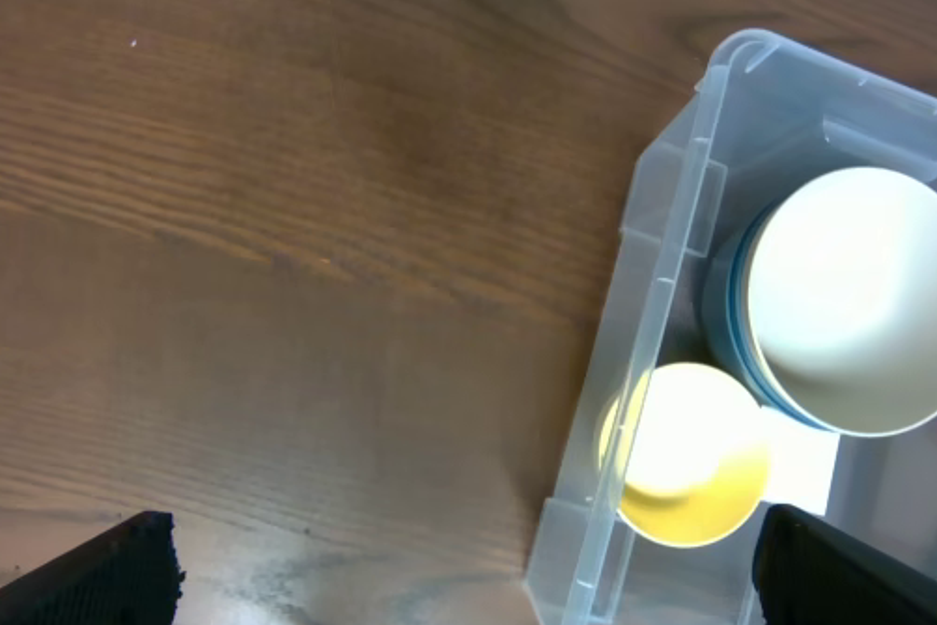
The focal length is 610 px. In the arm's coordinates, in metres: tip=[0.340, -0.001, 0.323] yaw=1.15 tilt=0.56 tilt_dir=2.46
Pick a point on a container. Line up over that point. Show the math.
Container: at (788, 118)
Going straight down, the gripper lands at: (371, 411)
Gap right in the picture: about 0.259 m
Gap up in the picture: about 0.193 m
Picture right, in the arm's axes = (cos(yaw), sin(yaw)) = (cos(1.15), sin(1.15)) = (0.408, 0.913)
Picture up, in the arm's axes = (-sin(yaw), cos(yaw)) = (-0.913, 0.408)
Move = gap right * picture right + gap up * picture up = 0.259 * (0.408, 0.913) + 0.193 * (-0.913, 0.408) = (-0.071, 0.315) m
Goal = tip + move = (0.340, -0.001) + (-0.071, 0.315) = (0.269, 0.314) m
Distance to move = sqrt((-0.071)^2 + 0.315^2) = 0.323 m
Lined up before the move (within 0.02 m)? 0.323 >= 0.02, so no
